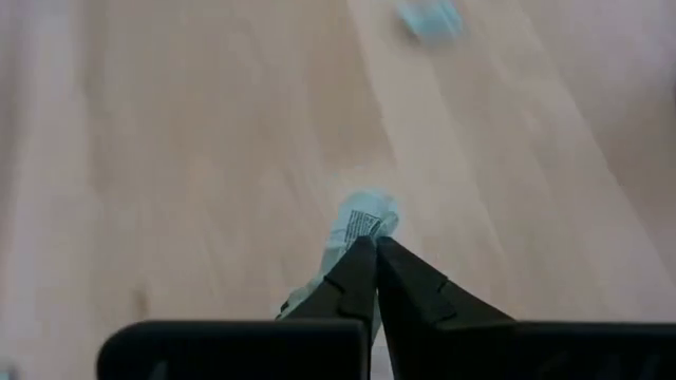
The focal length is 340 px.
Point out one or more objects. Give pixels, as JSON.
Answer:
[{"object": "wrapper", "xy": [365, 208]}]

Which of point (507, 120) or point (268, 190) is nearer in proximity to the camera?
point (268, 190)

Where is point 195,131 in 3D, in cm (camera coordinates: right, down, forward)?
(-9.4, -4.0, 22.3)

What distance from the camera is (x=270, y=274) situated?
7.69 inches

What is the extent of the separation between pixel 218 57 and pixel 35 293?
18.2cm

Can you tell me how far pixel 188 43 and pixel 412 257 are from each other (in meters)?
0.238

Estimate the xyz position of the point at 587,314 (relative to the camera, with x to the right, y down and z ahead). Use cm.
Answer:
(14.3, 7.0, 19.5)

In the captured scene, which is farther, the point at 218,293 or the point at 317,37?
the point at 317,37

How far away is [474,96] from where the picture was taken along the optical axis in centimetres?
24.4

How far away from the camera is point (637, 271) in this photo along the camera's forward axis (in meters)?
0.204

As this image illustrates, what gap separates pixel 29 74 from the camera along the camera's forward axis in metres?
0.230

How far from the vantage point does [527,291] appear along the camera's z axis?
198mm

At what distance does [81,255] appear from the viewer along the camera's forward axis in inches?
7.61

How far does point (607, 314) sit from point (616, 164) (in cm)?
10.1

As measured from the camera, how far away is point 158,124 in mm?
224

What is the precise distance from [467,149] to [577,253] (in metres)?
0.092

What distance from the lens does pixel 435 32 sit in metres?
0.263

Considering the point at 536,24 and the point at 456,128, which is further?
the point at 536,24
